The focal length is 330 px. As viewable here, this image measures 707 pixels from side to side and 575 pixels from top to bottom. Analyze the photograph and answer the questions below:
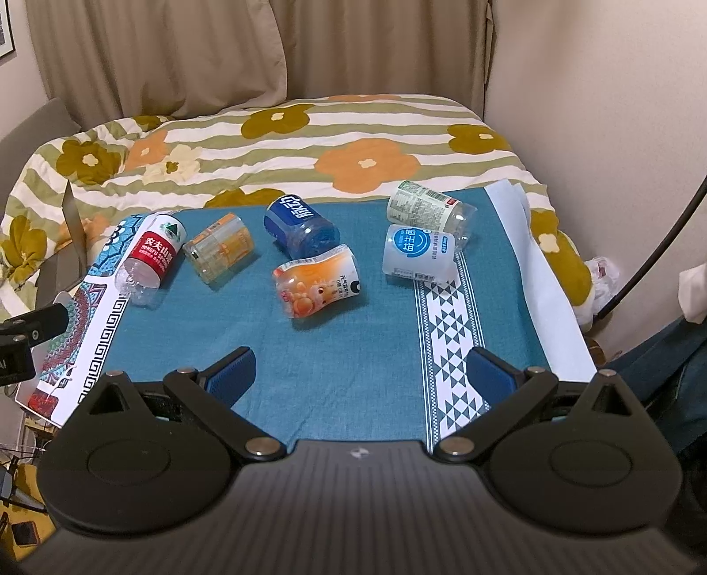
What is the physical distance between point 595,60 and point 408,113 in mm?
699

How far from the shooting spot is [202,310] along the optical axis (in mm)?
372

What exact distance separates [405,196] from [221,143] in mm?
912

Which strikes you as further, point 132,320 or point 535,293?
point 132,320

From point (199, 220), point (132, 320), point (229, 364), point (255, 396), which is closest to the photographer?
point (229, 364)

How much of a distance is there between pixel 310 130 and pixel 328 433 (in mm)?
981

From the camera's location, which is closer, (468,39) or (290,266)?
(290,266)

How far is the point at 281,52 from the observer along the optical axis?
1052 mm

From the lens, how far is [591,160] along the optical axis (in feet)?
2.29

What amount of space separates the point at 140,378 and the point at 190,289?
0.14 m

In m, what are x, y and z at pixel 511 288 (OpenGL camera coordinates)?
(0.187, -0.016, -0.375)

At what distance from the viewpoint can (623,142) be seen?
558 millimetres

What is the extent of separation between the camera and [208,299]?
0.38 m

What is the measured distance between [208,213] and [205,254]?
0.542ft

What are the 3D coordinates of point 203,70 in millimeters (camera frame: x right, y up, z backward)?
(-691, 916, -1147)

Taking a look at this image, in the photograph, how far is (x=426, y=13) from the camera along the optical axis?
1.05 m

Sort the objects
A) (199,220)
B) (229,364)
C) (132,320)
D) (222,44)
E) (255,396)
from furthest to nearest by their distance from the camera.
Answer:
(222,44) > (199,220) > (132,320) > (255,396) > (229,364)

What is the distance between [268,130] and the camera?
3.423 feet

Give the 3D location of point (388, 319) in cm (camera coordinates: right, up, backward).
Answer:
(3.3, -4.8, -35.7)

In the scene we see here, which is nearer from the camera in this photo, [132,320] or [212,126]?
[132,320]

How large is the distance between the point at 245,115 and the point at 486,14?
3.517ft

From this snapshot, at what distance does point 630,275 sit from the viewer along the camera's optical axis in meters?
0.61

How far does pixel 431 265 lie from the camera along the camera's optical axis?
1.136 feet
